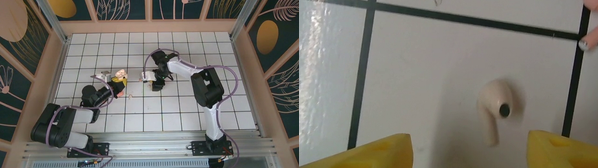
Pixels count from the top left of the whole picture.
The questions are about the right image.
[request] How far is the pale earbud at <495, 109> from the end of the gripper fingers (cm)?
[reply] Around 2.1 cm
